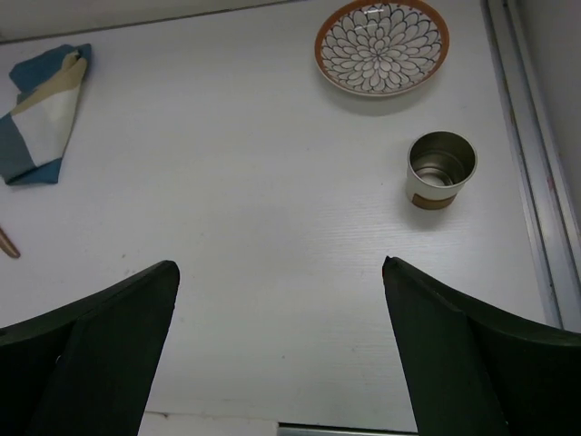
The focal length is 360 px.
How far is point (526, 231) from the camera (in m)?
0.452
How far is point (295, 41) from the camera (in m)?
0.629
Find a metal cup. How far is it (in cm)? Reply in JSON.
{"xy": [440, 169], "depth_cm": 47.9}
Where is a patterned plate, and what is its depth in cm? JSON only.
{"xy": [381, 45], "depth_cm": 59.2}
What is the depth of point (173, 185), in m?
0.567
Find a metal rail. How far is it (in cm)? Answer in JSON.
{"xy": [536, 182], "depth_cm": 48.0}
